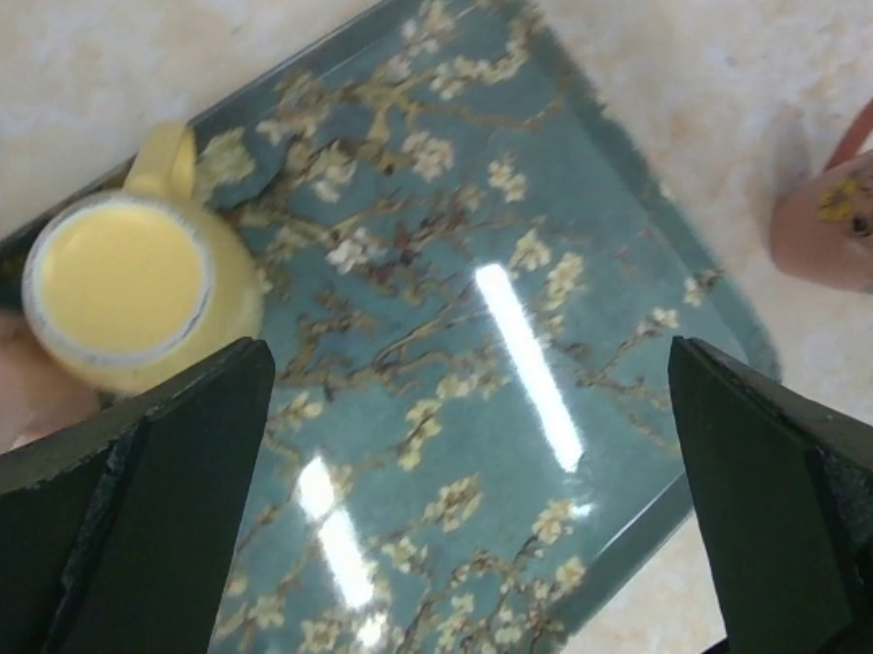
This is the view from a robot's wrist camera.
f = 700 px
Q1. To tow the yellow mug further from the centre of the photo, which side of it should the rope be tied to, right or left?
a: left
b: right
A1. a

Q2. After spinning the image half a turn, is the yellow mug on the right-hand side?
a: yes
b: no
A2. a

